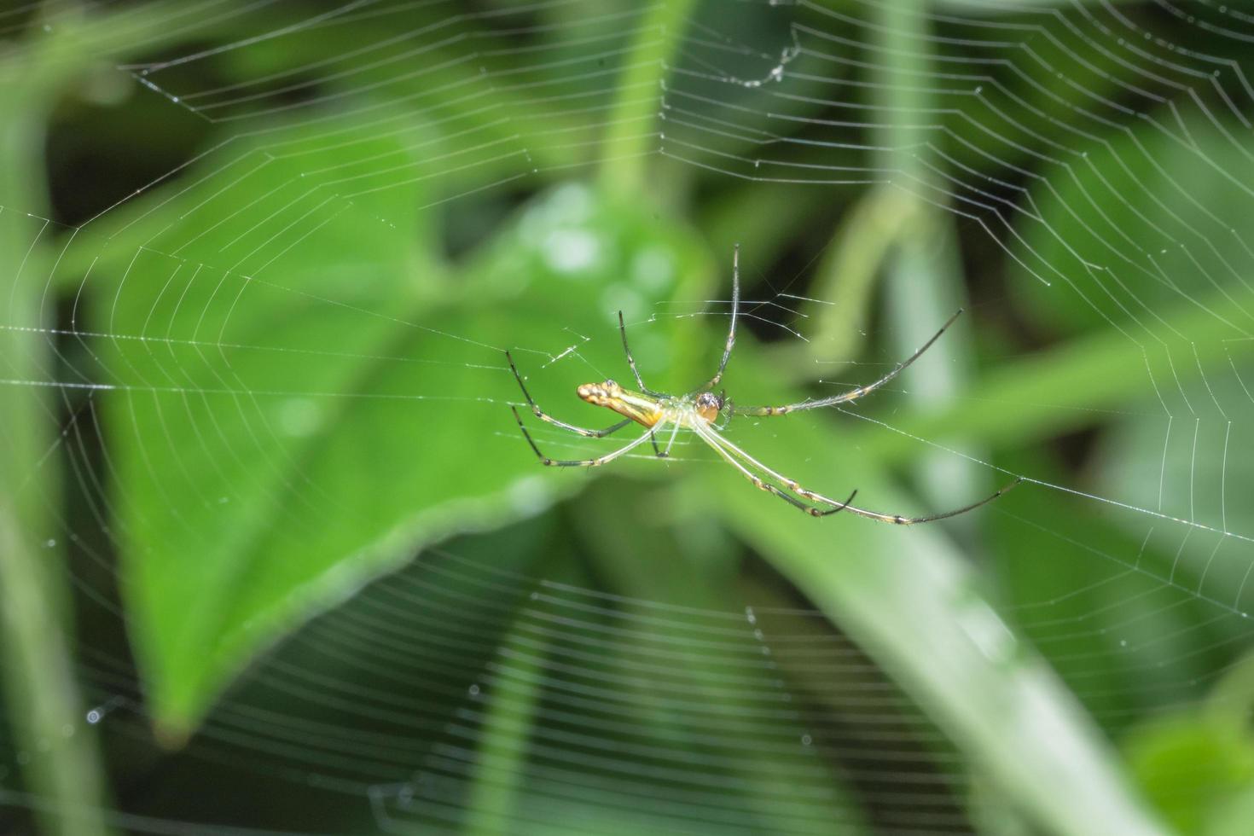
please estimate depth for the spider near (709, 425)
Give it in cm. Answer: 13.9 centimeters.
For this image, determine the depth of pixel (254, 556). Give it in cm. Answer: 11.8 centimeters.
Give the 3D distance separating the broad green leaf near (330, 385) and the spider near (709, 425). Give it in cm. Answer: 3.6 centimeters.
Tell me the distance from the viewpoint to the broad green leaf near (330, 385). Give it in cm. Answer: 12.1 centimeters.
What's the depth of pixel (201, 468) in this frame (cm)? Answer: 12.0 centimeters.
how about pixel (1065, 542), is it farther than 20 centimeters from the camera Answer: No.
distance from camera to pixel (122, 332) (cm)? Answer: 12.2 centimeters.
